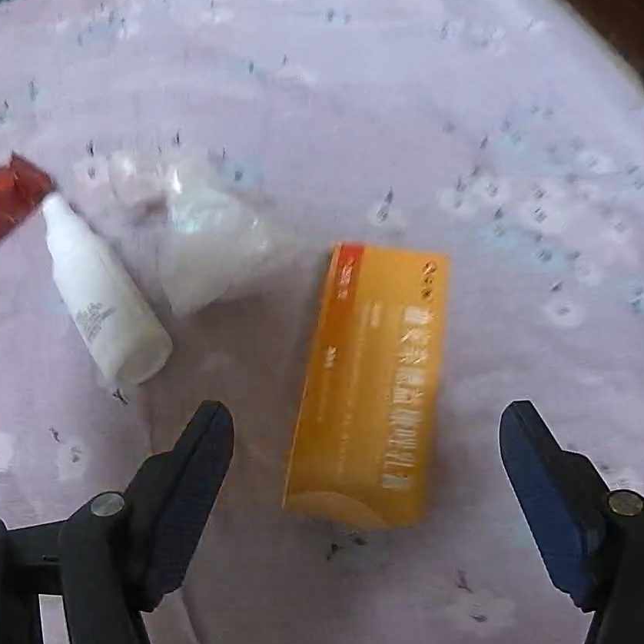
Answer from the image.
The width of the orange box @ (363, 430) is 4.5 centimeters.
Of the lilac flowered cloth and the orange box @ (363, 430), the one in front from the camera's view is the orange box.
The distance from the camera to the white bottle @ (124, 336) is 15.0 centimeters.
